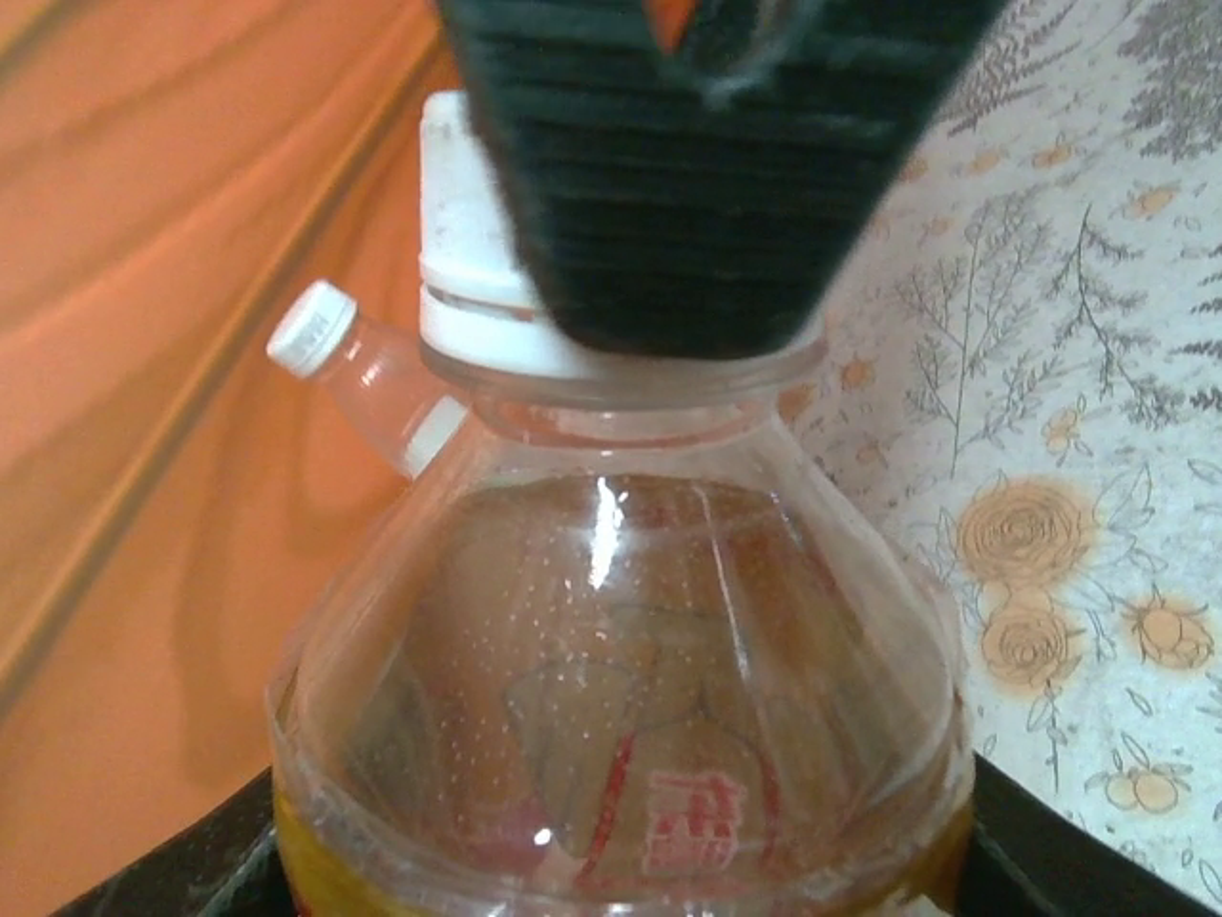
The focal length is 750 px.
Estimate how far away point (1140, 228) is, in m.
0.29
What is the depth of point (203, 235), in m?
0.54
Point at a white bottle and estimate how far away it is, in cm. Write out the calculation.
Position in the image: (367, 362)
Opposite edges: (340, 407), (406, 332)
Size in the image = sqrt((406 - 340)**2 + (407 - 332)**2) = 100 px
True size ~ 4.3 cm
Depth = focal length * true size / size in the image = 750 * 4.3 / 100 = 32.2 cm
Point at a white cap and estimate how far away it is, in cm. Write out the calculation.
Position in the image: (316, 323)
Opposite edges: (283, 367), (340, 291)
Size in the image = sqrt((340 - 283)**2 + (367 - 291)**2) = 95 px
True size ~ 3.9 cm
Depth = focal length * true size / size in the image = 750 * 3.9 / 95 = 30.8 cm
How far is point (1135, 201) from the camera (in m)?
0.30
